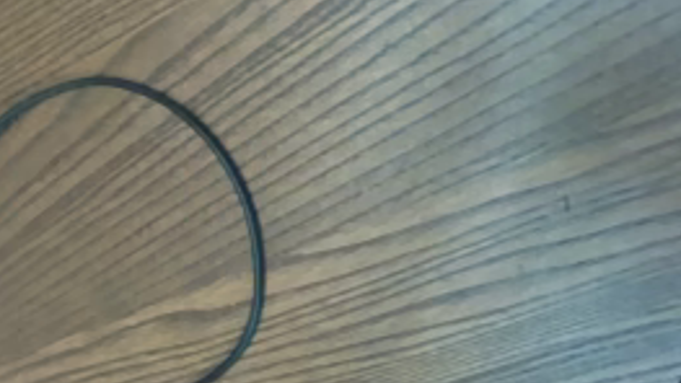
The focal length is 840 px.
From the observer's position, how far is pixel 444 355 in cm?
36.1

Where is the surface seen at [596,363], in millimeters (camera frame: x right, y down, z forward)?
(98, 65, 342)

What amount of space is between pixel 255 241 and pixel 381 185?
65 mm

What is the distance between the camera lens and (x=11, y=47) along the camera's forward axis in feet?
1.31

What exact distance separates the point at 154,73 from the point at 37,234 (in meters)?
0.11

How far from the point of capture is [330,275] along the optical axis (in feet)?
1.21

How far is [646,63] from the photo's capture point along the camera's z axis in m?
0.32

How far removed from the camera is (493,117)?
0.34 m

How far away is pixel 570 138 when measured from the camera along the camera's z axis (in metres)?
0.33

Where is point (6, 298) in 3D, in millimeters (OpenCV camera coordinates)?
(-173, 56, 428)

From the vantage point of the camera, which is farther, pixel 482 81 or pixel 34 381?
pixel 34 381

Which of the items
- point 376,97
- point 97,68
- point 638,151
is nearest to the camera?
point 638,151

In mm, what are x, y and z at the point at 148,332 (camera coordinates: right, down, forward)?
(-92, 67, 404)

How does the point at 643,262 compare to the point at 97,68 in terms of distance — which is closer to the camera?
the point at 643,262

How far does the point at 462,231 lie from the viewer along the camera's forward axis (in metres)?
0.35

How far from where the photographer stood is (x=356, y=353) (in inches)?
14.66

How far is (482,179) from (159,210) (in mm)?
150

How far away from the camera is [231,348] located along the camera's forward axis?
1.284 feet

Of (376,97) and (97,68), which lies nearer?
(376,97)

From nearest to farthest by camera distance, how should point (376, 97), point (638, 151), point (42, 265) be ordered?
point (638, 151) → point (376, 97) → point (42, 265)

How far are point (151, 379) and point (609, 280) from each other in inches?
8.41

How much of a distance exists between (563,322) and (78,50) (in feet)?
0.81
